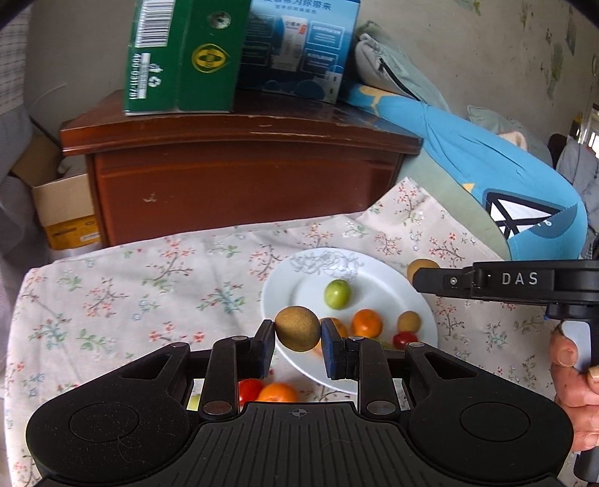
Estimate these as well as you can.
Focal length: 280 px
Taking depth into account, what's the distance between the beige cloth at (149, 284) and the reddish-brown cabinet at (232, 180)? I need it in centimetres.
15.8

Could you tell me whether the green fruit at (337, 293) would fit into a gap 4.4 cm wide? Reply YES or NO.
YES

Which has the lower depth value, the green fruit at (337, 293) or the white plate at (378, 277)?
green fruit

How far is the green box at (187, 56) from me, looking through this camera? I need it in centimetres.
19.7

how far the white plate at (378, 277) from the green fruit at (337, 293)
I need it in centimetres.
9.3

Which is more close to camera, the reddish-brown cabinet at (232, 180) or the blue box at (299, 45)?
reddish-brown cabinet

